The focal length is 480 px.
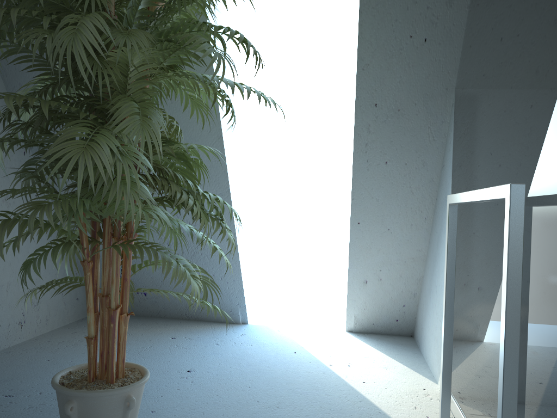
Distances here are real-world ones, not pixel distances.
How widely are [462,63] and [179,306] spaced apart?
232 cm

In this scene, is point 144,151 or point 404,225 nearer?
point 144,151

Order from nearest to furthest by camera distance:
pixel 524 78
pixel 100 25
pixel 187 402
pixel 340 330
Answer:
pixel 100 25
pixel 524 78
pixel 187 402
pixel 340 330

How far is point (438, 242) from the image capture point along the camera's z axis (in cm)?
242

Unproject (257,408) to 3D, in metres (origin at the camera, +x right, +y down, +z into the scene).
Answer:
(-0.09, 0.79, 1.92)

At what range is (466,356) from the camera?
1776 mm

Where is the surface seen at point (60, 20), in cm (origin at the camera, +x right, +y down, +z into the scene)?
(-56, -48, 124)

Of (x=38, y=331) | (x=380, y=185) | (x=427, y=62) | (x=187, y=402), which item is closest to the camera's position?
(x=187, y=402)

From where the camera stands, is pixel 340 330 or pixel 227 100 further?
pixel 340 330

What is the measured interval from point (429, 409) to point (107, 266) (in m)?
1.41

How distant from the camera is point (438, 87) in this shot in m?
2.17

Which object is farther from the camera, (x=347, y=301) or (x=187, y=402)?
(x=347, y=301)

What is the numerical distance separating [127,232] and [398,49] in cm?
139

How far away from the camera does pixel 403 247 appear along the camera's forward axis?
274cm

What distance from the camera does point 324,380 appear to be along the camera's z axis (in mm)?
2265

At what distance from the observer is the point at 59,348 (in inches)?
103

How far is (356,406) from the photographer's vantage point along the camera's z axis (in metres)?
1.98

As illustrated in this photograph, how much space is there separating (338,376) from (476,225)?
3.47ft

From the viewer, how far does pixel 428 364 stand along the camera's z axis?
2558 millimetres

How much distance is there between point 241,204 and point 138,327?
105 centimetres

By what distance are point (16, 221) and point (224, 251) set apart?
5.91 ft

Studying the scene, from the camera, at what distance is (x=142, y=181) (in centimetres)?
154

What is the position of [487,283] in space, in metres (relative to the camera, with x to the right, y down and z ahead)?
(0.67, 0.24, 1.55)
